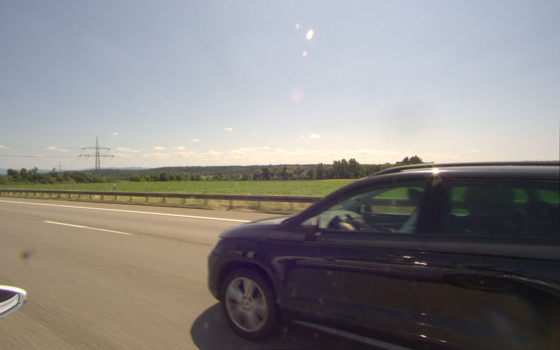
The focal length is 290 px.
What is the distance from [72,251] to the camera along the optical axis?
6278 mm

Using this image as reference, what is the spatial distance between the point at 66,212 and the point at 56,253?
33.8 feet

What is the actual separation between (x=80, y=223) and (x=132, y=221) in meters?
1.70

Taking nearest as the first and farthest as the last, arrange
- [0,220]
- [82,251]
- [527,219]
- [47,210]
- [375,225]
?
[527,219] → [375,225] → [82,251] → [0,220] → [47,210]

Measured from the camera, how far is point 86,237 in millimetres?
7906

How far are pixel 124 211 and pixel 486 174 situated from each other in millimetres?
16036

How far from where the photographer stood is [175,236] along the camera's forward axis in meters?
8.06

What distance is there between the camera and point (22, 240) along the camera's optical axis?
7.50 m

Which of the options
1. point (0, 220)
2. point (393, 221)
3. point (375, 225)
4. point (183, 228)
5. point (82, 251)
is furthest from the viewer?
point (0, 220)

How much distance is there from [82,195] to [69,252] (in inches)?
949

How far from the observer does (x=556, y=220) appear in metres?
1.86

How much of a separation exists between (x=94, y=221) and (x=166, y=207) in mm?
6114

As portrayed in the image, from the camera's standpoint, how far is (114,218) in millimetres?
12096

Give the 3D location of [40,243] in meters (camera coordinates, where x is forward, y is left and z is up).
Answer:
(7.03, 5.87, -1.50)

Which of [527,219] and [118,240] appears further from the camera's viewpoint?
[118,240]

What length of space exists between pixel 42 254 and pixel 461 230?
7594mm

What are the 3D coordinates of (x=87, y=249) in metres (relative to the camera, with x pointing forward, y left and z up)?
(6.39, 4.31, -1.49)

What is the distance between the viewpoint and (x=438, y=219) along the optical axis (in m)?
2.03

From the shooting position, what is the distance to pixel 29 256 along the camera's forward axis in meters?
5.81

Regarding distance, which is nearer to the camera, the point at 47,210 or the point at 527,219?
the point at 527,219

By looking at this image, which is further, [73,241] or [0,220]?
[0,220]

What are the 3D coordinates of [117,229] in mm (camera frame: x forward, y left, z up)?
(9157, 5205, -1525)

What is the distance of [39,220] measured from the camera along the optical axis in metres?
11.5
